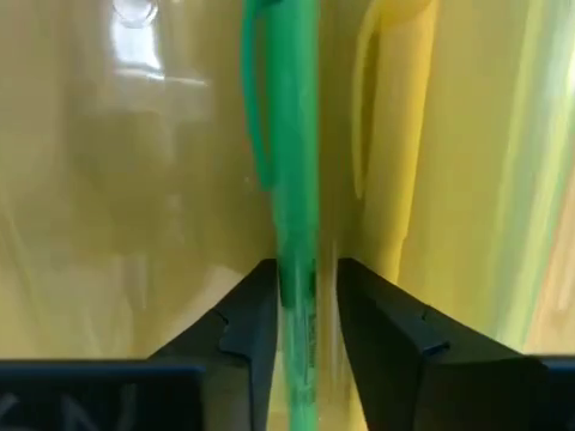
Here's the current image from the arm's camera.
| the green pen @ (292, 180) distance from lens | 8.9 cm |
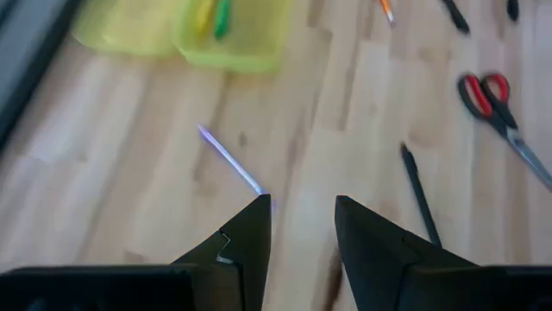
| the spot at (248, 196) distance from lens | 34.2 cm |
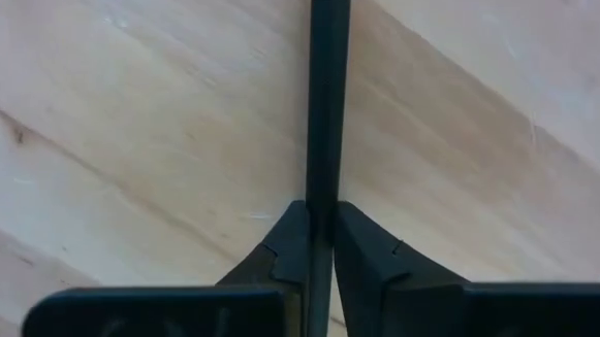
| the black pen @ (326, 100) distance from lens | 8.9 cm |
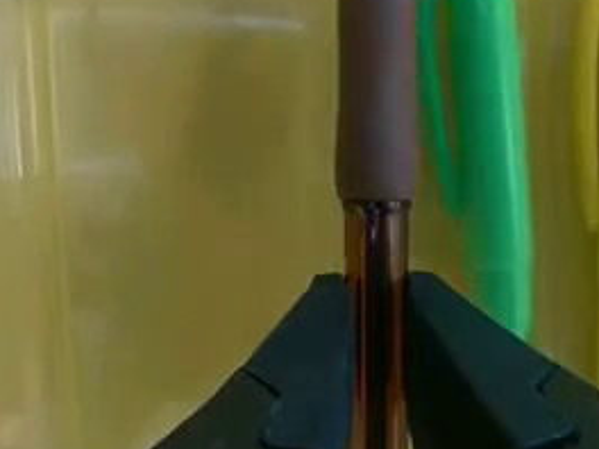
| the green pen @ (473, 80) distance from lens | 11.6 cm |
